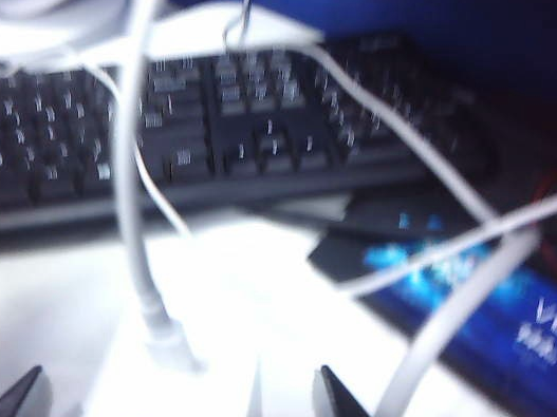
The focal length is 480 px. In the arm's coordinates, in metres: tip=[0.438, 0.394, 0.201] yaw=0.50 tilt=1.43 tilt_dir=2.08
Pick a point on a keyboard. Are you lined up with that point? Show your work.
Keyboard: pixel (148, 137)
Where the gripper would land if lowered vertically: (188, 405)
Error right in the picture ~ -0.044 m
Error up in the picture ~ 0.184 m
Picture right, in the arm's axes = (cos(yaw), sin(yaw)) = (cos(0.50), sin(0.50)) = (0.878, 0.479)
Picture up, in the arm's axes = (-sin(yaw), cos(yaw)) = (-0.479, 0.878)
Move = error right * picture right + error up * picture up = -0.044 * (0.878, 0.479) + 0.184 * (-0.479, 0.878) = (-0.127, 0.140) m
New position = tip + move = (0.438, 0.394) + (-0.127, 0.140) = (0.311, 0.534) m
Distance to move = sqrt((-0.127)**2 + 0.140**2) = 0.189 m
Lined up (within 0.02 m)? 0.189 >= 0.02, so no
